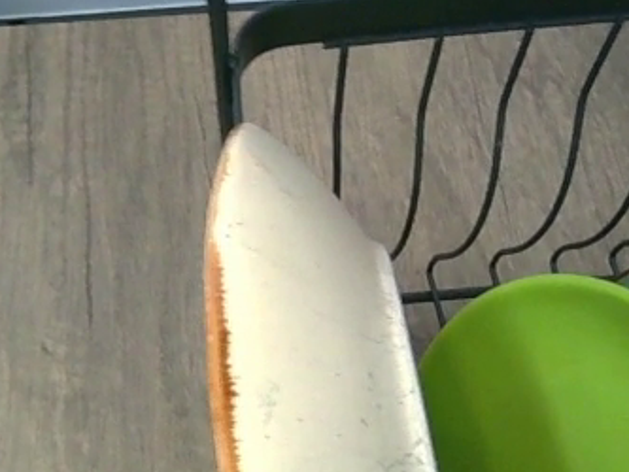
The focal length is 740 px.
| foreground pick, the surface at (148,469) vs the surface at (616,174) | The surface at (148,469) |
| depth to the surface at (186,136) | 376 mm |
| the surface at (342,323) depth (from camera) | 125 mm |
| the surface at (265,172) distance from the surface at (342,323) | 34 mm |
